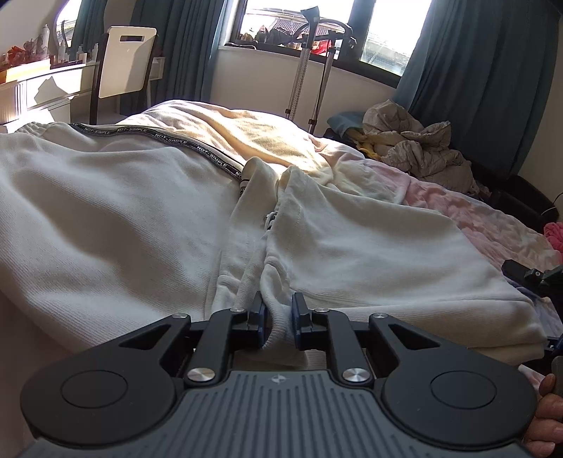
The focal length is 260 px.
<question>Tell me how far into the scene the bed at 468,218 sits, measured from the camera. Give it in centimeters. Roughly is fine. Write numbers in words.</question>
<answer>Forty-eight centimetres.</answer>
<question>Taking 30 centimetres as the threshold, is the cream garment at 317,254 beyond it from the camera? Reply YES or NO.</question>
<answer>NO.</answer>
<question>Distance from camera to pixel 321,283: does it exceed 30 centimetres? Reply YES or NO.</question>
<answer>NO.</answer>
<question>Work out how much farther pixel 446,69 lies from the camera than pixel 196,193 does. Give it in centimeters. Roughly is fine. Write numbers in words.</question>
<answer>Ninety-two centimetres.</answer>
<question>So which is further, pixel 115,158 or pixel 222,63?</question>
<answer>Pixel 222,63.</answer>
